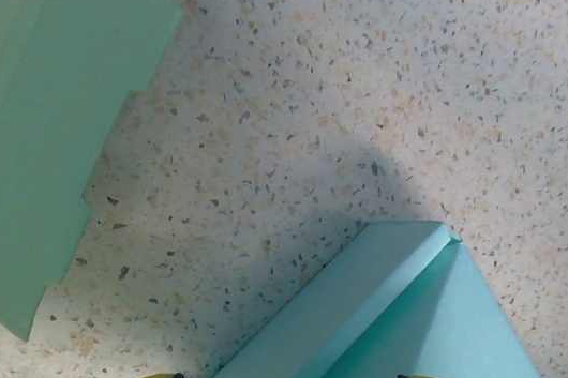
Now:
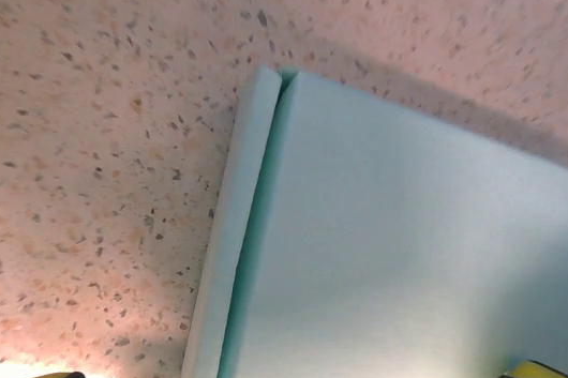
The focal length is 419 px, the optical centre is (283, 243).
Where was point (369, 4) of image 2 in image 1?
[456, 156]
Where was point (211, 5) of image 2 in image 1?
[336, 157]
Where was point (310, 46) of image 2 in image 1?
[408, 192]
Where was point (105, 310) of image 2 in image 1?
out of view
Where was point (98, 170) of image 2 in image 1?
[227, 303]
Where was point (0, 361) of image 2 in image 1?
out of view
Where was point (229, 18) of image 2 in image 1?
[349, 168]
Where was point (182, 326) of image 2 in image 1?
out of view
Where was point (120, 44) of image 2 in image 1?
[259, 191]
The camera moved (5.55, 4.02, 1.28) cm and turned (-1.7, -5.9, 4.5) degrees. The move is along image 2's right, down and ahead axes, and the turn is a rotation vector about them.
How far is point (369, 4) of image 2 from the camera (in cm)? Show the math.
Match in image 1: (456, 156)
Lens distortion: small
Without the rotation = (456, 156) rotated by (1.7, 5.9, -4.5) degrees = (502, 122)
Shift in x = 502 − 369 = 133 px
Pixels from centre = 502 − 283 = 219 px
Depth = (focal length × move right − pixels from centre × move ahead) ÷ shift = (419 × 5.55 − 219 × 1.28) ÷ 133 = (2325.45 − 280.32) ÷ 133 = 2045.13 ÷ 133 = 15.4 cm
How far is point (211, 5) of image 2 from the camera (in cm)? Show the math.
Match in image 1: (336, 157)
Lens distortion: small
Without the rotation = (336, 157) rotated by (1.7, 5.9, -4.5) degrees = (373, 137)
Shift in x = 373 − 211 = 162 px
Pixels from centre = 373 − 283 = 90 px
Depth = (focal length × move right − pixels from centre × move ahead) ÷ shift = (419 × 5.55 − 90 × 1.28) ÷ 162 = (2325.45 − 115.2) ÷ 162 = 2210.25 ÷ 162 = 13.6 cm
